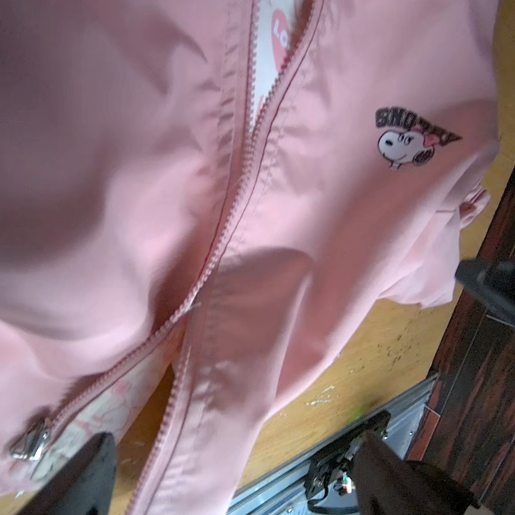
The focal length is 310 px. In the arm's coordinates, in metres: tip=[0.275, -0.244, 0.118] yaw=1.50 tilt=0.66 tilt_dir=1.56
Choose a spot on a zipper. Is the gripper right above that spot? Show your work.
Zipper: at (30, 447)
Going straight down, the gripper lands at: (107, 305)
Offset right in the image: about -0.052 m
Offset up in the image: about -0.066 m
Image right, in the arm's axes = (cos(yaw), sin(yaw)) = (cos(1.50), sin(1.50)) = (0.071, 0.997)
Image up, in the arm's axes = (-sin(yaw), cos(yaw)) = (-0.997, 0.071)
Move = offset right * image right + offset up * image up = -0.052 * (0.071, 0.997) + (-0.066) * (-0.997, 0.071) = (0.062, -0.057) m
Goal = tip + move = (0.275, -0.244) + (0.062, -0.057) = (0.337, -0.301) m
Length of the move = sqrt(0.062^2 + (-0.057)^2) = 0.084 m
Lined up (within 0.02 m)? 0.084 >= 0.02, so no
